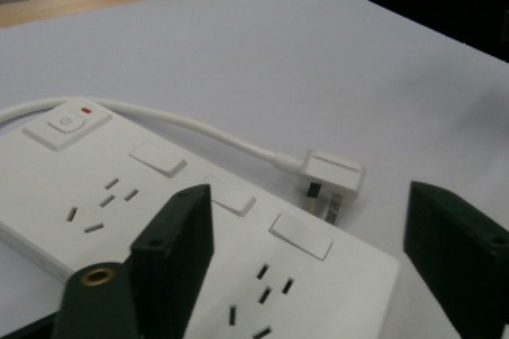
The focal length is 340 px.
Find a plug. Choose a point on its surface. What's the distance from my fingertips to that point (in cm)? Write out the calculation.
Where the fingertips would meet: at (303, 210), depth ≈ 11.4 cm
Plug: at (331, 180), depth ≈ 18.5 cm
Forward = object depth - fingertip depth = 18.5 - 11.4 = 7.1 cm
Right of the fingertips ≈ 2.1 cm
Down from the fingertips ≈ -1.1 cm
Distance = √(forward² + right² + down²) = √(7.1² + 2.1² + (-1.1)²) = 7.5 cm
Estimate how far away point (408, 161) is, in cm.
25.1
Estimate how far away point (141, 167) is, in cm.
17.8
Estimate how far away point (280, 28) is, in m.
0.366
